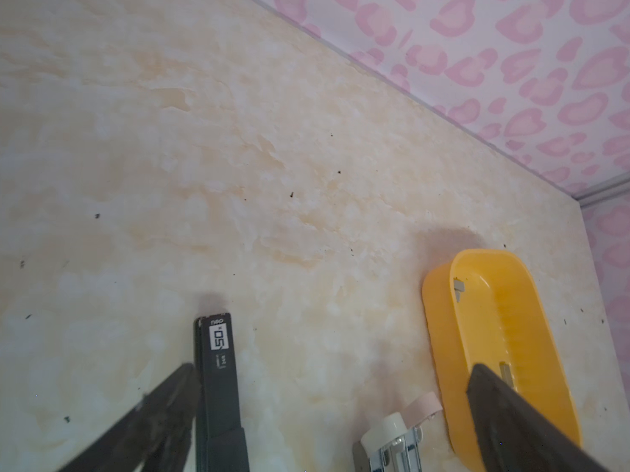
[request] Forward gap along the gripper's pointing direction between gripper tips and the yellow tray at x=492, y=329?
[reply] 9.4 inches
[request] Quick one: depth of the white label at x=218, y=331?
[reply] 9.4 inches
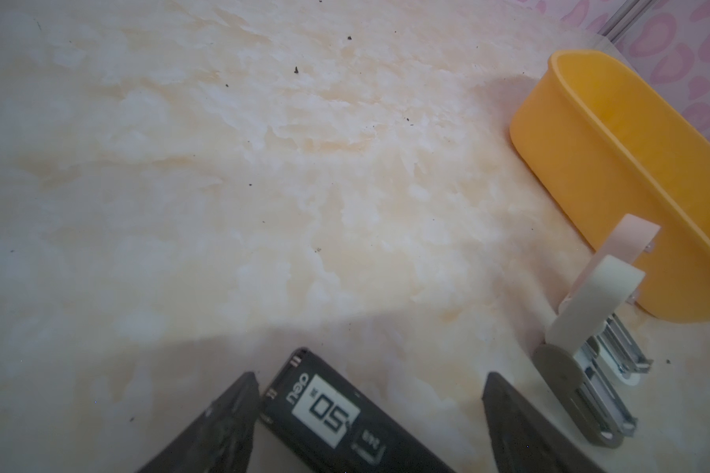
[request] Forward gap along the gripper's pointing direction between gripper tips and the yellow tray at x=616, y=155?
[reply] 5.2 inches
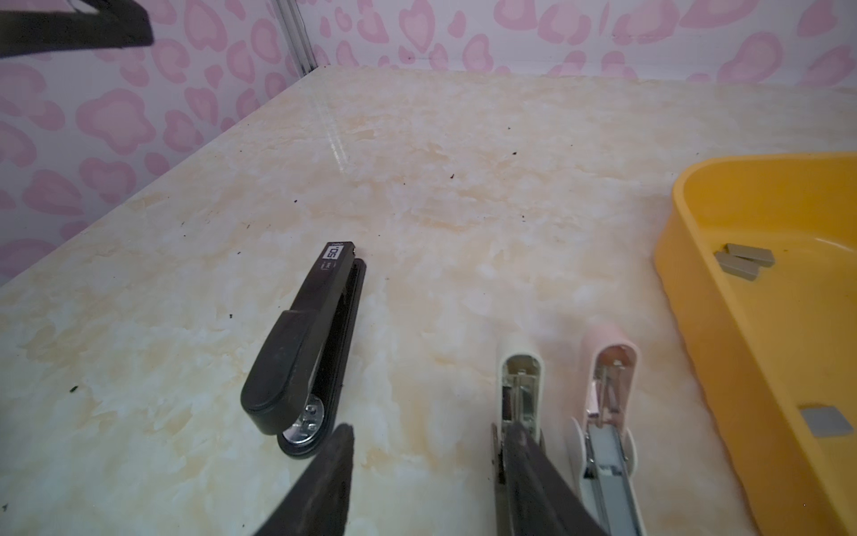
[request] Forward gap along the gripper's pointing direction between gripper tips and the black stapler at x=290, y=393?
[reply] 2.2 inches
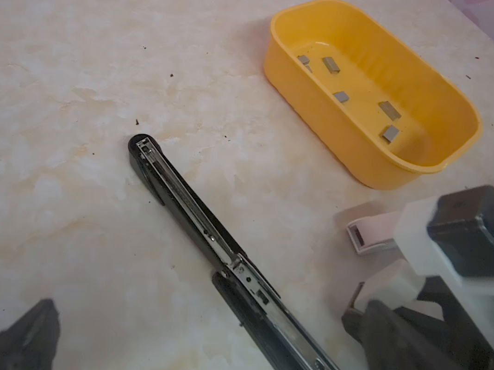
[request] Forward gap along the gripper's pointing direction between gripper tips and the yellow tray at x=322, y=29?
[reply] 16.2 inches
